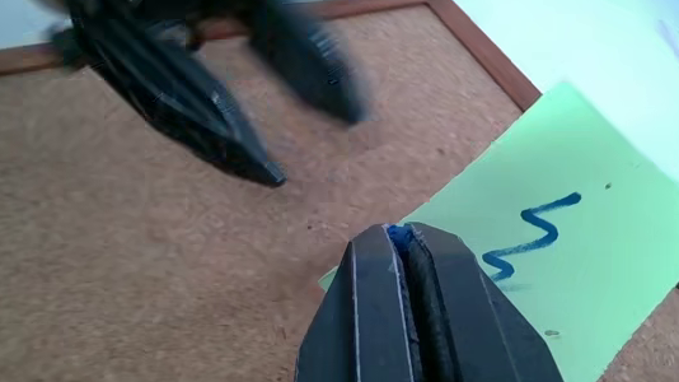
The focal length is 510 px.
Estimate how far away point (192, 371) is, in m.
0.167
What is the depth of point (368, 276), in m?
0.074
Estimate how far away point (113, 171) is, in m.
0.214
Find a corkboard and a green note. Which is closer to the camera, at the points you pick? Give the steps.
Corkboard: at (132, 293), depth ≈ 18.2 cm
Green note: at (567, 217), depth ≈ 11.9 cm
Compare the depths: 11.9 < 18.2
Closer to the camera: green note
